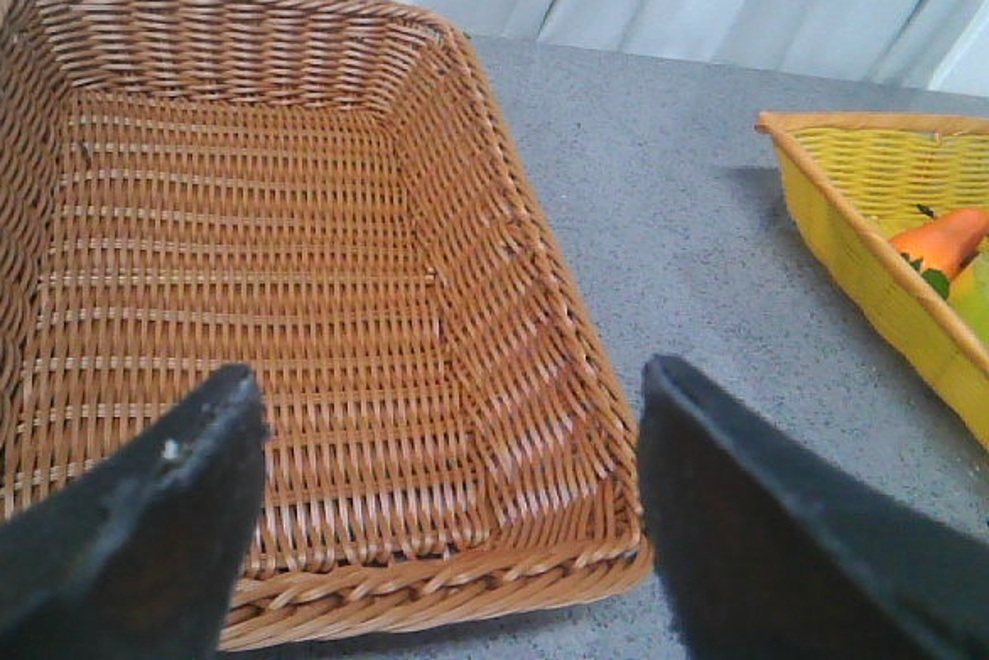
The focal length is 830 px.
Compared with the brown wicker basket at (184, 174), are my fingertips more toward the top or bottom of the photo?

bottom

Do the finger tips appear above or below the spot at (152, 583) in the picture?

above

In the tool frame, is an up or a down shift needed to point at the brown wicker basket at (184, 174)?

down

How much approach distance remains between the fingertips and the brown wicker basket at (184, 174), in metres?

0.291

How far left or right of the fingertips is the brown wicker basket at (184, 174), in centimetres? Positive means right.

-12.4

